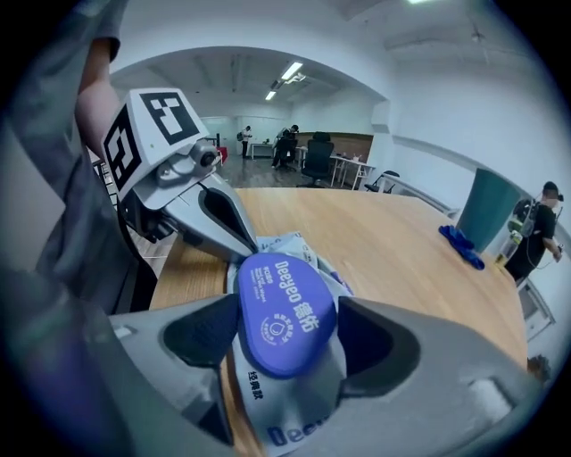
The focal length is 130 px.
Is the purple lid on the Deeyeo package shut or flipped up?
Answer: The purple lid is shut.
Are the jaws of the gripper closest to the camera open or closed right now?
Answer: They are open, with a gap between the two jaws.
For this photo, is point (390, 135) or point (359, 156) closer to the camera? Tell me briefly.
Answer: The closer one is point (390, 135).
What's the distance to point (241, 141) from the camera position? Tell me briefly.
Answer: It's about 4.97 m away.
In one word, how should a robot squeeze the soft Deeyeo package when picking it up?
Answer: Gently
Seen from the camera, which is farther off, the lid near (284, 311) or point (316, 140)? Tell me briefly.
Answer: That would be point (316, 140).
Point (324, 267) and point (311, 120): which of them is farther from the lens? Tell me briefly.
Answer: I think point (311, 120).
